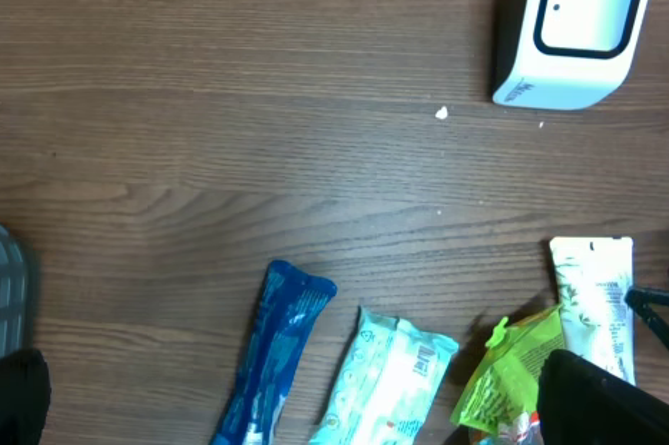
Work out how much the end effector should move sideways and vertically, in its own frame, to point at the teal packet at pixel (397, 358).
89 millimetres to the right, then 199 millimetres down.
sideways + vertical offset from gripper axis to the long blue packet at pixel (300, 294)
10 millimetres to the right, then 153 millimetres down.
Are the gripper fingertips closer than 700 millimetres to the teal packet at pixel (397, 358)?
Yes.
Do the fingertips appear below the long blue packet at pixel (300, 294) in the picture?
Yes.
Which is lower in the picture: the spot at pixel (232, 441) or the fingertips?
The spot at pixel (232, 441).
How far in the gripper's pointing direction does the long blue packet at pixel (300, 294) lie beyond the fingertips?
239 millimetres.
